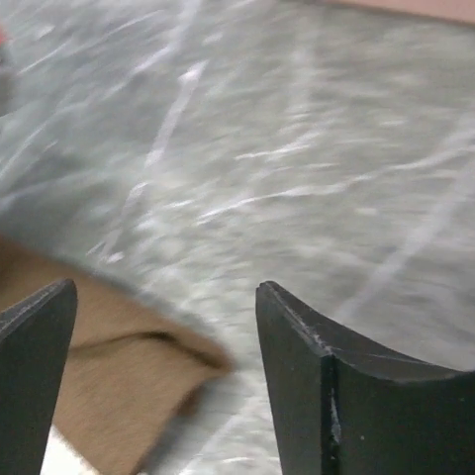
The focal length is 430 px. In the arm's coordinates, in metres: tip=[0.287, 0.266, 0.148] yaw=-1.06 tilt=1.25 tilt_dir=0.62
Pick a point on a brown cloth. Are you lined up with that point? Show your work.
Brown cloth: at (142, 361)
Spot straight below the gripper: (246, 339)
Offset right in the image ~ -0.055 m
Offset up in the image ~ -0.015 m
Image right, in the arm's axes = (cos(yaw), sin(yaw)) = (cos(-1.06), sin(-1.06)) = (0.489, -0.872)
Image up, in the arm's axes = (-sin(yaw), cos(yaw)) = (0.872, 0.489)
Move = offset right * image right + offset up * image up = -0.055 * (0.489, -0.872) + (-0.015) * (0.872, 0.489) = (-0.040, 0.041) m
New position = tip + move = (0.287, 0.266) + (-0.040, 0.041) = (0.247, 0.307) m
Distance to move = sqrt((-0.040)**2 + 0.041**2) = 0.057 m
Lined up (within 0.02 m)? 0.057 >= 0.02, so no
